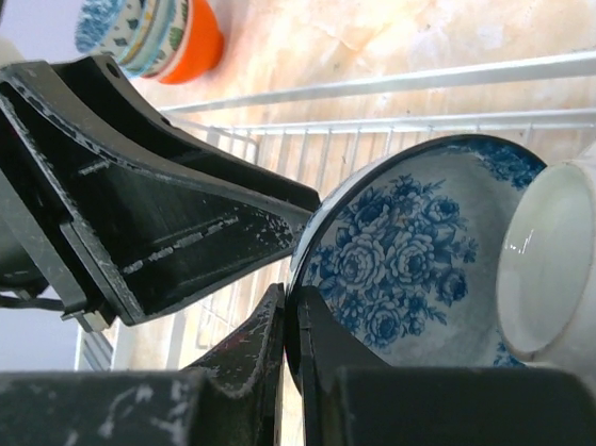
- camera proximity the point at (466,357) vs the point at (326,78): the point at (466,357)
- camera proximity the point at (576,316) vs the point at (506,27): the point at (576,316)
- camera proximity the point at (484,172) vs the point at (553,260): the point at (553,260)
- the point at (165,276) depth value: 7 inches
